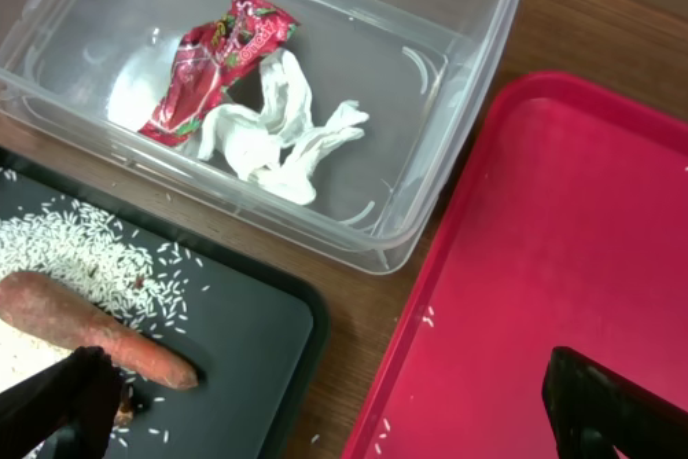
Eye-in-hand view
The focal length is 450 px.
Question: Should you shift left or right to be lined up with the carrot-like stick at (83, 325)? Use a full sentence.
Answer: To reach the carrot-like stick at (83, 325), the hand has to go left.

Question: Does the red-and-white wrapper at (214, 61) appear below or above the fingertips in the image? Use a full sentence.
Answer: In the image, the red-and-white wrapper at (214, 61) is above the fingertips.

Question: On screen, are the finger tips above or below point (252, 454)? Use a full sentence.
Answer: In the image, the finger tips are above point (252, 454).

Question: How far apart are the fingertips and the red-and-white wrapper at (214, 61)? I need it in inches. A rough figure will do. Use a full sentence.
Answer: The distance from the fingertips to the red-and-white wrapper at (214, 61) is 10 in.

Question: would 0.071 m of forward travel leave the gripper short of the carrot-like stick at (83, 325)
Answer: yep

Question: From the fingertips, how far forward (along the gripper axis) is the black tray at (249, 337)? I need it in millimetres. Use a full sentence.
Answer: Along the tool axis, the black tray at (249, 337) sits beyond the tool tip by 149 mm.

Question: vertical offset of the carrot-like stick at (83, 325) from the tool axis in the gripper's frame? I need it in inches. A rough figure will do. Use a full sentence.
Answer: In the end effector's frame, the vertical correction needed to align with the carrot-like stick at (83, 325) is 4 in down.

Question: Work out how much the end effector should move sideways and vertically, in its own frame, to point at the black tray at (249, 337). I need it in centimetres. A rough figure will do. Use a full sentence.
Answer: To line the gripper up with the black tray at (249, 337) in its own frame, it should move 5 cm to the left and 12 cm down.

